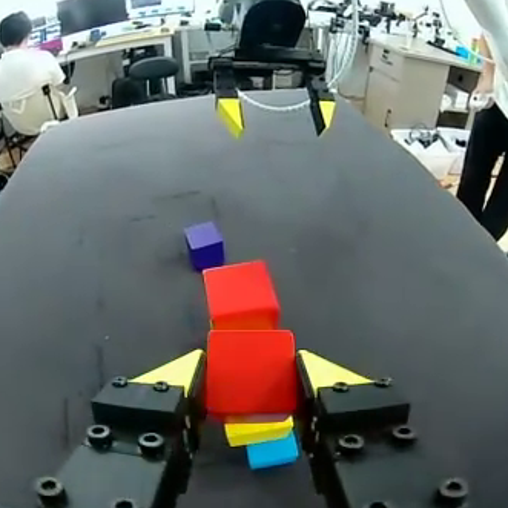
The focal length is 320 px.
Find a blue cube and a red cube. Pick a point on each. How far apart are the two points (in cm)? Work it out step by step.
Blue cube: at (281, 451), depth ≈ 16.1 cm
Red cube: at (240, 290), depth ≈ 14.5 cm
Offset in the image plane ≈ 10.8 cm
Depth offset = 16.1 − 14.5 = 1.6 cm
Straight-line distance = √(offset in the image plane² + depth offset²) = √(10.8² + 1.6²) = 10.9 cm
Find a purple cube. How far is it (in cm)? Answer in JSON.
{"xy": [206, 247], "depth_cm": 29.4}
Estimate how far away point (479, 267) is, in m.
0.306
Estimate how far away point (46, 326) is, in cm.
25.3
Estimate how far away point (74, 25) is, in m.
1.974
